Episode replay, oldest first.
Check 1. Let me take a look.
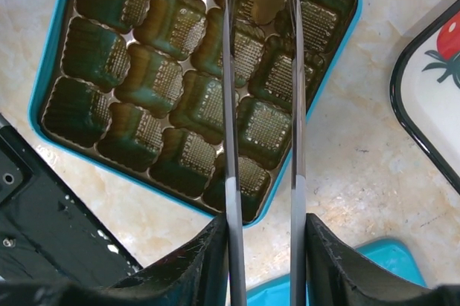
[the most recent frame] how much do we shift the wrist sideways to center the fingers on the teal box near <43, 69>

0.157 metres left, roughly.

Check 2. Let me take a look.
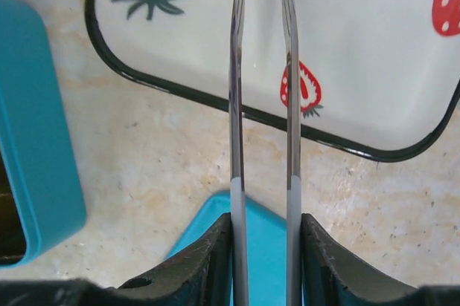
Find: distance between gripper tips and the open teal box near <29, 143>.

Distance is 0.180 metres.

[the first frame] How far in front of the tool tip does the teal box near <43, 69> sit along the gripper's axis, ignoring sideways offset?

About 0.117 metres.

